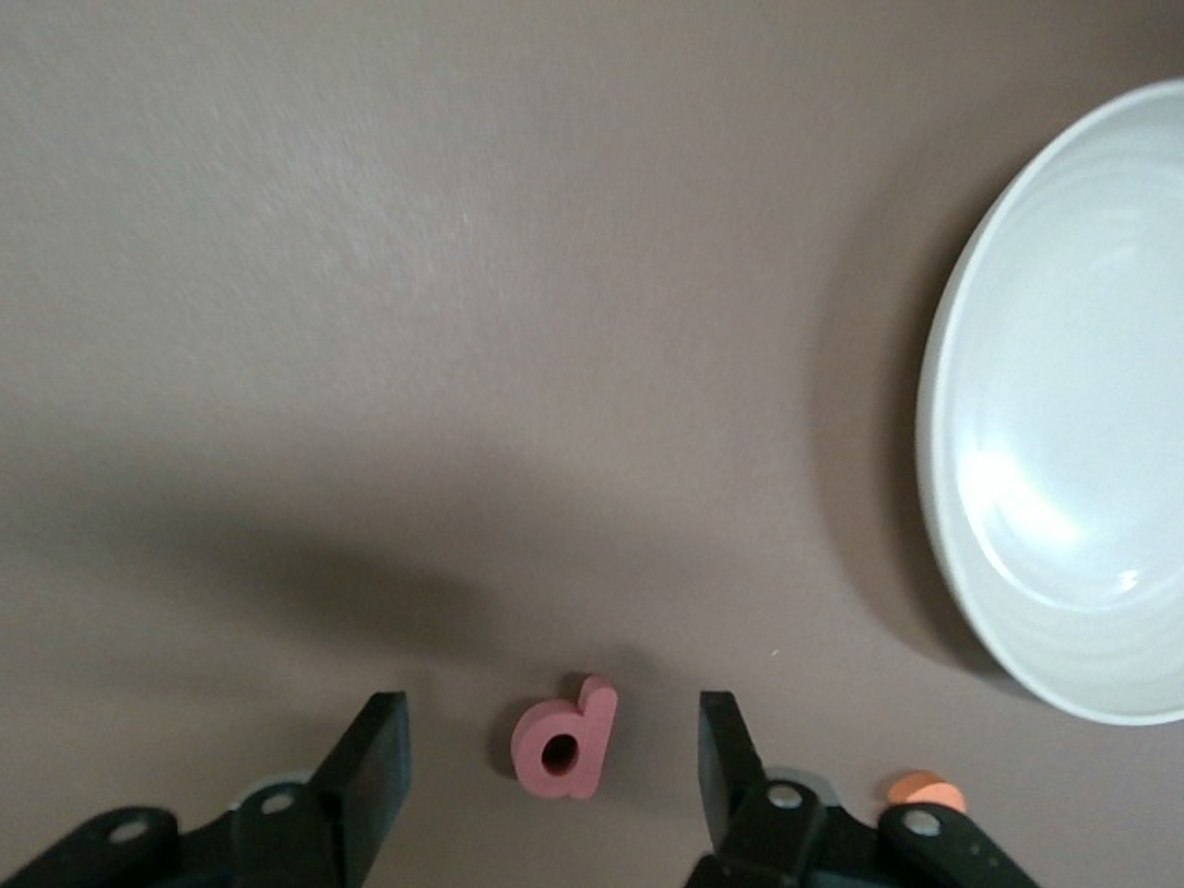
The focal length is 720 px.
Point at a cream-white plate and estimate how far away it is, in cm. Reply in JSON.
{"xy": [1049, 411], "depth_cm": 23.2}
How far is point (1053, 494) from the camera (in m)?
0.236
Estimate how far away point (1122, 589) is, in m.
0.250
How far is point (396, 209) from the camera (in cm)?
17.3
